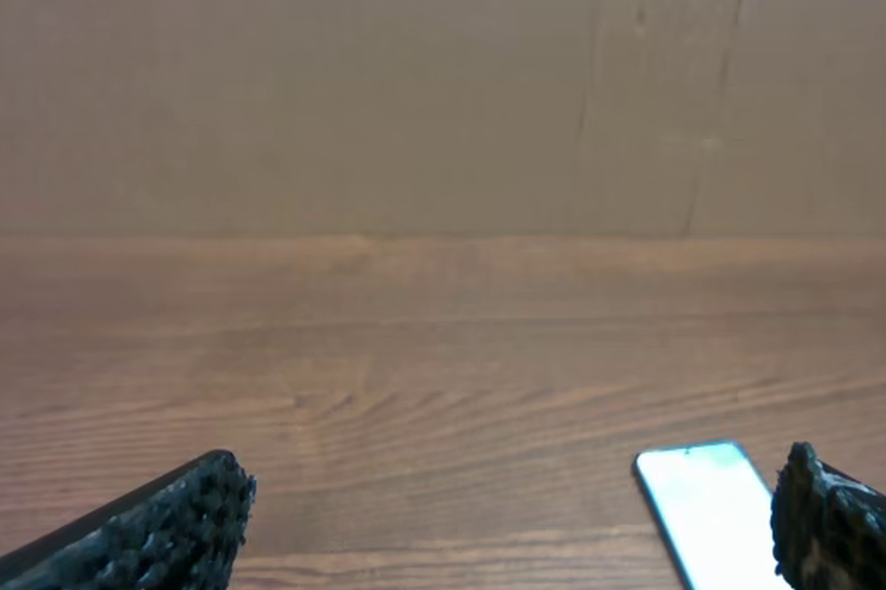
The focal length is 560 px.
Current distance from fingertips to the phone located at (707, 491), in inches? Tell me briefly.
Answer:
Approximately 11.3 inches.
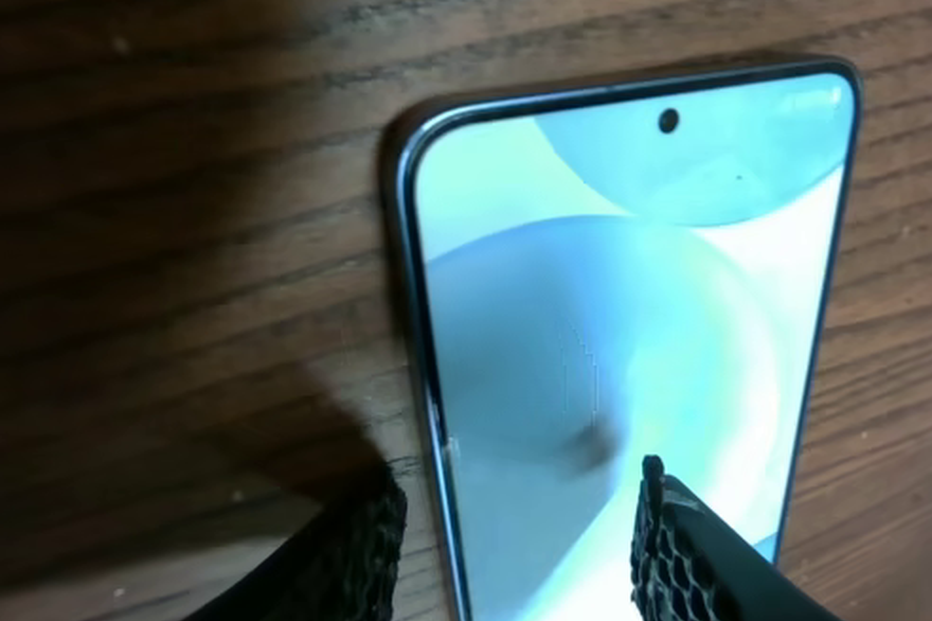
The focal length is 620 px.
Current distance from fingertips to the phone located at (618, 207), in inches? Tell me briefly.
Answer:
Approximately 1.9 inches.
